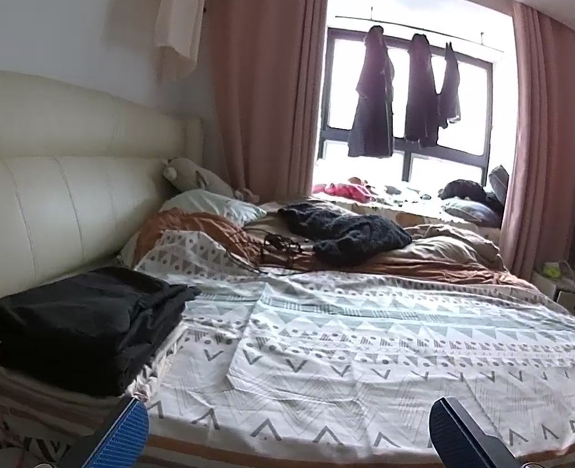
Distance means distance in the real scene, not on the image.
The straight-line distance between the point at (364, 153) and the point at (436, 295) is 4.8 ft.
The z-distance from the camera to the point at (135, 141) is 4.5 ft.
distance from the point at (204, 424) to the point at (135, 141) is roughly 4.3 ft
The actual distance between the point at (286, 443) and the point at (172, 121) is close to 5.8 ft.
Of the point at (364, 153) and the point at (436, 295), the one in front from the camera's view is the point at (436, 295).
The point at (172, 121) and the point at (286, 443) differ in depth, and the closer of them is the point at (286, 443).
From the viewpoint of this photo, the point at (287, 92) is 6.2 ft away.
